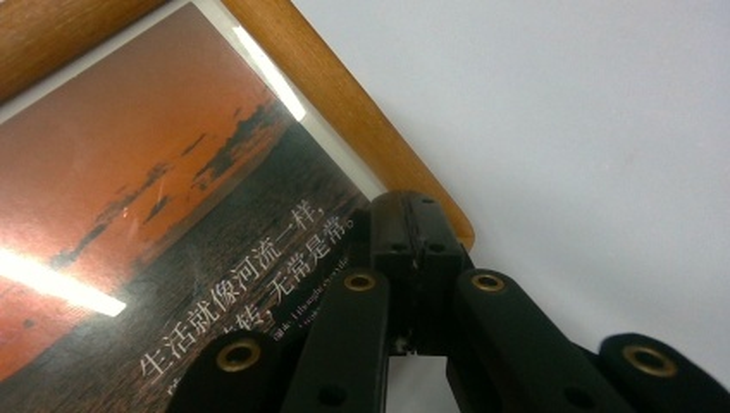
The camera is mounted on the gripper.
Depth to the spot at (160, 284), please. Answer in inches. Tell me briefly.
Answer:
3.6 inches from the camera.
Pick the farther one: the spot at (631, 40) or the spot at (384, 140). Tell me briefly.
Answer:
The farther one is the spot at (631, 40).
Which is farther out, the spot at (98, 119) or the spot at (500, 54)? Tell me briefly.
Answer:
The spot at (500, 54) sits farther back.
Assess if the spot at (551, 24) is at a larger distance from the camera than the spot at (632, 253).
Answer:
yes
